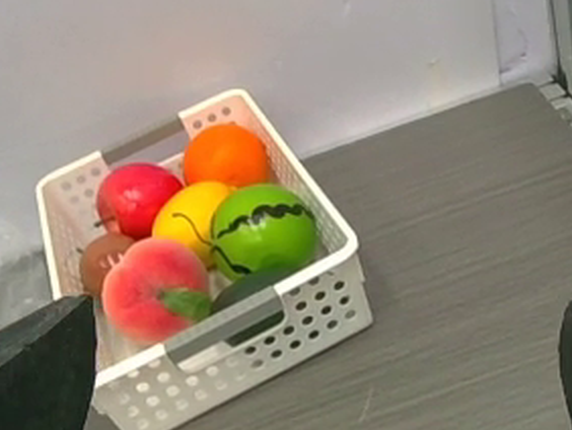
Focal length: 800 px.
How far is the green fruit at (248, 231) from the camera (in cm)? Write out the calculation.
Physical span ≈ 7.6 cm
Opposite edges: (212, 237), (313, 221)
Apparent span = √((313 − 212)² + (237 − 221)²) = 102 px
Depth = focal length × physical span / apparent span = 800 × 7.6 / 102 = 59.6 cm
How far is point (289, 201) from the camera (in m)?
0.607
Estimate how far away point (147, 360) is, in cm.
49.9
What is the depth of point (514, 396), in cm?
50.2
